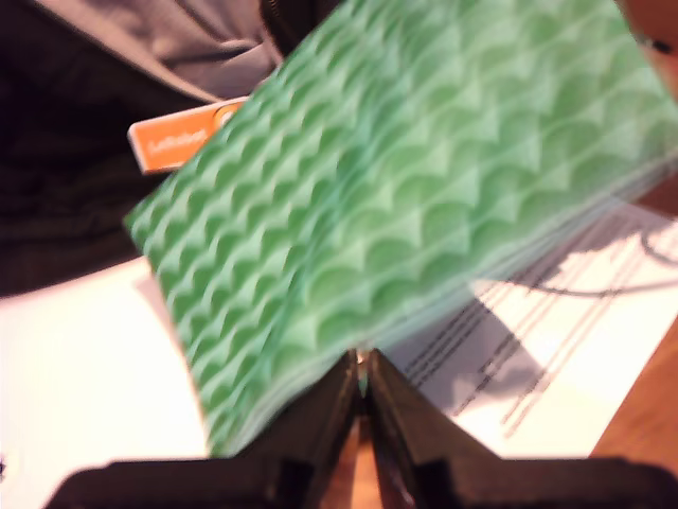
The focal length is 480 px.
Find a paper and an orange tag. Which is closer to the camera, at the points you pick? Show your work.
Paper: pixel (533, 368), depth: about 22.4 cm
Orange tag: pixel (165, 140), depth: about 35.0 cm
Comparison: 22.4 < 35.0
Closer to the camera: paper
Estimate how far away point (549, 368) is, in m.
0.224
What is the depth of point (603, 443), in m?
0.197
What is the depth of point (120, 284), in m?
0.278
